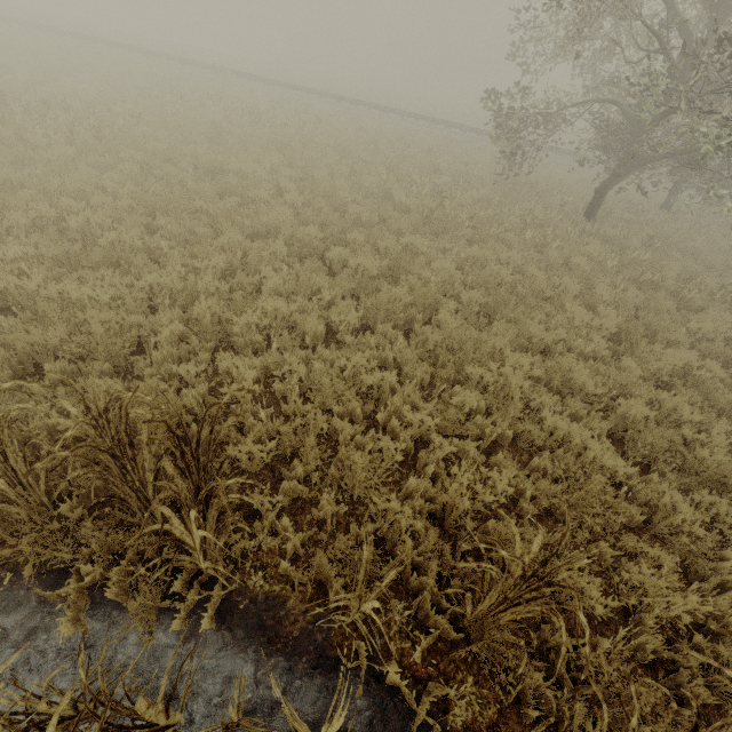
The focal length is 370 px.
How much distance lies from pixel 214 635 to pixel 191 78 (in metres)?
29.8

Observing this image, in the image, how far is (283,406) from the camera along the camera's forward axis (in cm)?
488

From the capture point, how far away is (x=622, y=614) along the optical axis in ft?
12.3

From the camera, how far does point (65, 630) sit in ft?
9.18

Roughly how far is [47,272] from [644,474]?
9.80m

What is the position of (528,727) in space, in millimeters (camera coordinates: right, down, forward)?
(1319, 2930, 2963)

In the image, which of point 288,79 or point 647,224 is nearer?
point 647,224

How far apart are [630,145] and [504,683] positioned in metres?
15.0

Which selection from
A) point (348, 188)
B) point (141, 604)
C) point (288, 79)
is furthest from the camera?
point (288, 79)

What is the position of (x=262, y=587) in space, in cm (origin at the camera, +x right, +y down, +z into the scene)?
(-96, 204, 338)

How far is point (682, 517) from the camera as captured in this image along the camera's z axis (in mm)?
4066

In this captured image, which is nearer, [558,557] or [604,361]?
[558,557]

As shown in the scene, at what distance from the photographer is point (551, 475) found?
4.73 meters

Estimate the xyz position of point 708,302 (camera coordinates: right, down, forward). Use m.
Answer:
(9.36, -1.73, 10.00)

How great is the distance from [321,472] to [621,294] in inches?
333

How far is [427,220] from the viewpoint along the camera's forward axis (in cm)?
1024

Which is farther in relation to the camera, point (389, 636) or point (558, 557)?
point (558, 557)

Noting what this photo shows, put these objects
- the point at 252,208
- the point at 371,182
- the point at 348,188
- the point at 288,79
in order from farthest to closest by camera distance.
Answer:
1. the point at 288,79
2. the point at 371,182
3. the point at 348,188
4. the point at 252,208

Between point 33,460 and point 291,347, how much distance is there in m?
3.21

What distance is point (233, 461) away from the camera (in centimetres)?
427
